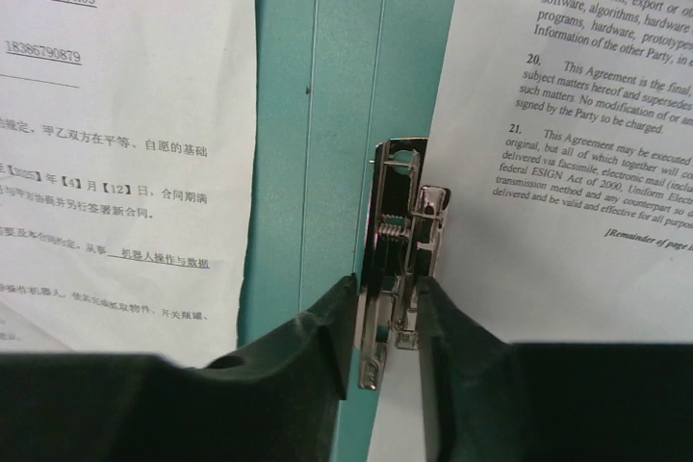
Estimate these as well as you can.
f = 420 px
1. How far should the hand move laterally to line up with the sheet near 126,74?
left by 9.6 cm
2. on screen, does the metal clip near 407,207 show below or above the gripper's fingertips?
above
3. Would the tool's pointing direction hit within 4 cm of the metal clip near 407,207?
yep
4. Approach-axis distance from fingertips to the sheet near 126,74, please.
6.4 cm
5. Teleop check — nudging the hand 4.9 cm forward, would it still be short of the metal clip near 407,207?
nope
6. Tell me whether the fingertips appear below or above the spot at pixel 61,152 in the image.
below
